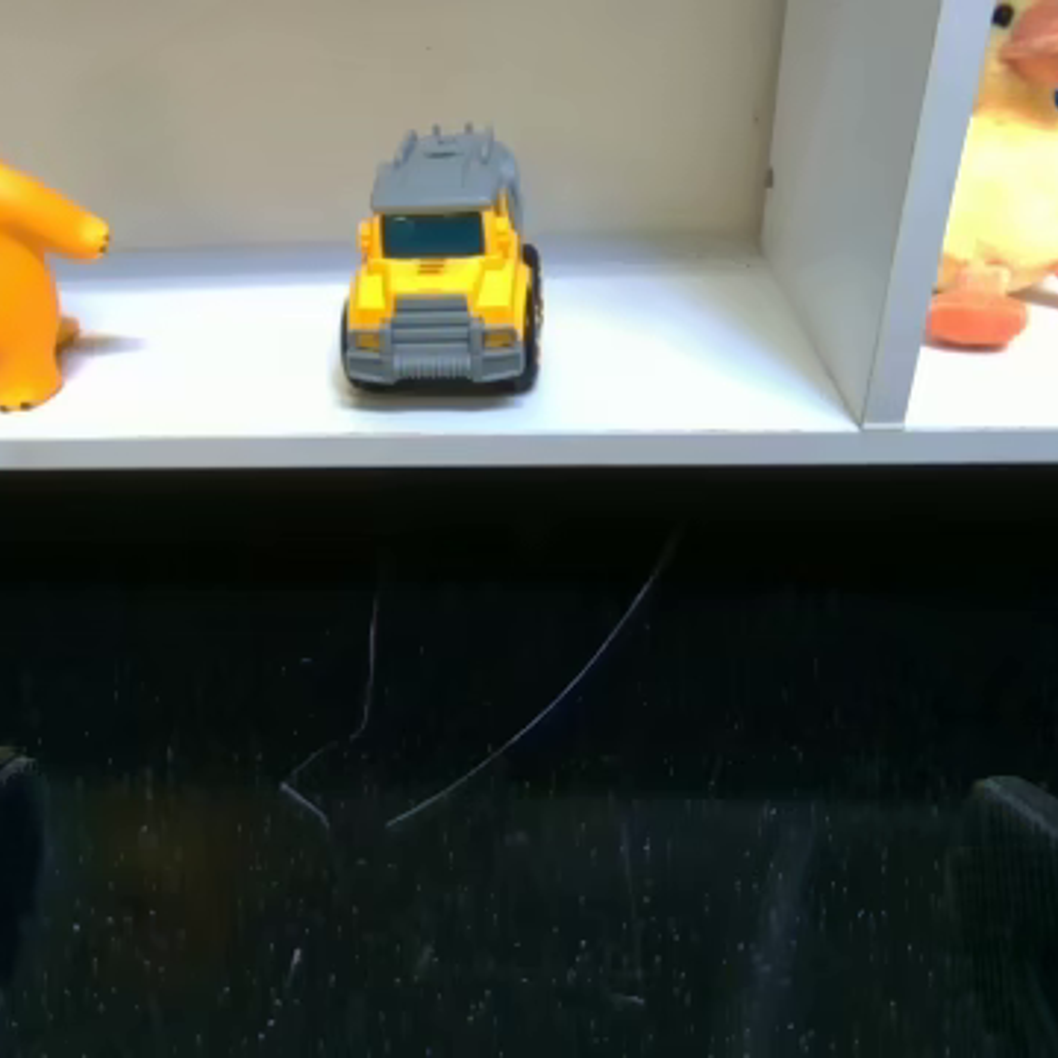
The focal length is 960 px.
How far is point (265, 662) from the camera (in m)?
0.352
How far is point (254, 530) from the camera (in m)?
0.429
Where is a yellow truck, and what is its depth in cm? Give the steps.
Position in the image: (445, 310)
Endpoints: (441, 382), (445, 132)
Size in the image = √((445 - 441)² + (382 - 132)²) = 250 px
Physical size ≈ 8.1 cm
Depth = focal length × physical size / size in the image = 960 × 8.1 / 250 = 31.1 cm
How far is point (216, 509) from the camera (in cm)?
44.5
